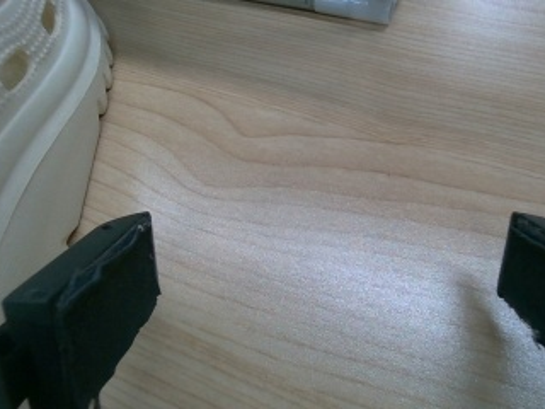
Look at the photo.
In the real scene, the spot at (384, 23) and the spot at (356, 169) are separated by 80 millimeters, point to point.
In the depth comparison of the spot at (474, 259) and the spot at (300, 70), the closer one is the spot at (474, 259).
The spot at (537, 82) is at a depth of 137 millimeters.
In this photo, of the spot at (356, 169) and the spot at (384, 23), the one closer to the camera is the spot at (356, 169).
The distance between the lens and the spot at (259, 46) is 171 millimeters.
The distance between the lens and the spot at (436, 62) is 150 millimeters.
